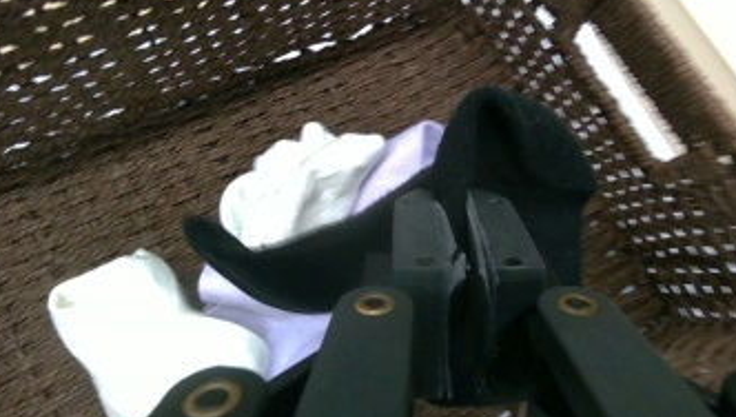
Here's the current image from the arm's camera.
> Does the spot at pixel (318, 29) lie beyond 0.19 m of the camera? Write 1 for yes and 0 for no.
1
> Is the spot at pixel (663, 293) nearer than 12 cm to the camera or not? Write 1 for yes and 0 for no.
0
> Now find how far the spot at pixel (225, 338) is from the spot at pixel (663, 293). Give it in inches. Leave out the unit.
9.6
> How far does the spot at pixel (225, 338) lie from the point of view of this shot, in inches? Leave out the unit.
8.8
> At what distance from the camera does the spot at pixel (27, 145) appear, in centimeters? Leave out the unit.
26.7
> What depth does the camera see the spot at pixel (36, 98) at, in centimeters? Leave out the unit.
23.7
